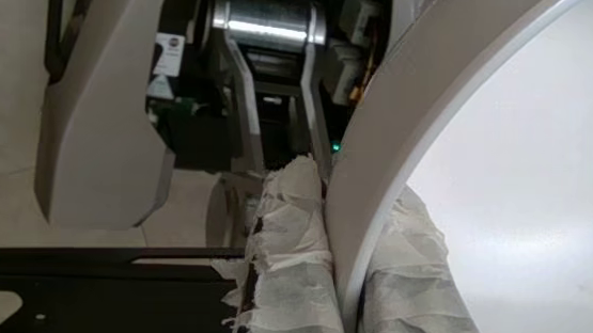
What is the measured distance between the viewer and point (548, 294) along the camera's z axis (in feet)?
0.55

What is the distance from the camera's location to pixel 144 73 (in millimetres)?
946

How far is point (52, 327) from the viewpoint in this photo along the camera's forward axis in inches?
12.53

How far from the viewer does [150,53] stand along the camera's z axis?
0.94m

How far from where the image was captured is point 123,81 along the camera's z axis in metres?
0.94

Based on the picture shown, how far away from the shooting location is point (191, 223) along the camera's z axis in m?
1.38

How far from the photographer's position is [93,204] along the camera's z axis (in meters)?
1.03

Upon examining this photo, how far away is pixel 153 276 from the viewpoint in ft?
1.06
